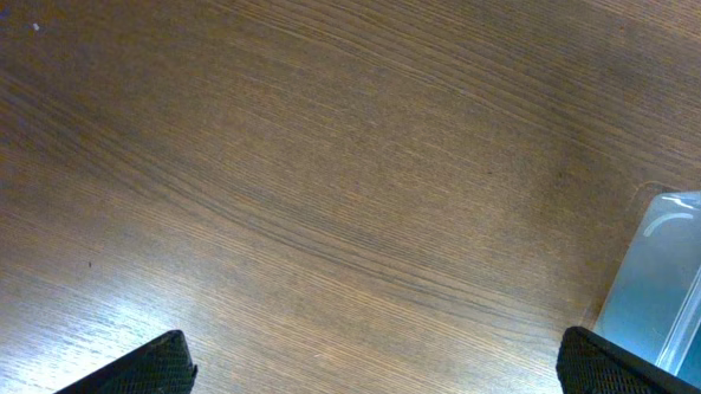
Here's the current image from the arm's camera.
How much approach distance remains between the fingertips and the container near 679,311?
93 millimetres
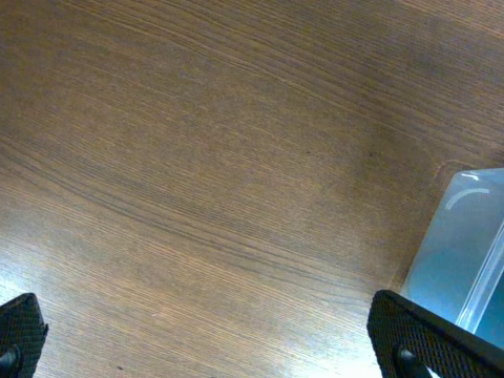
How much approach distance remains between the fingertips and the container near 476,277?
93 millimetres
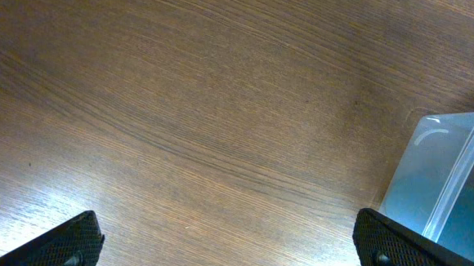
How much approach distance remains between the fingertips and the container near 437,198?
93 millimetres
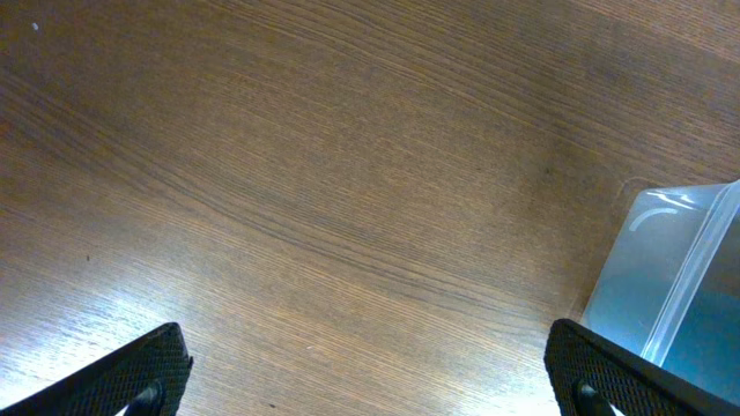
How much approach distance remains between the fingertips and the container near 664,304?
95 millimetres
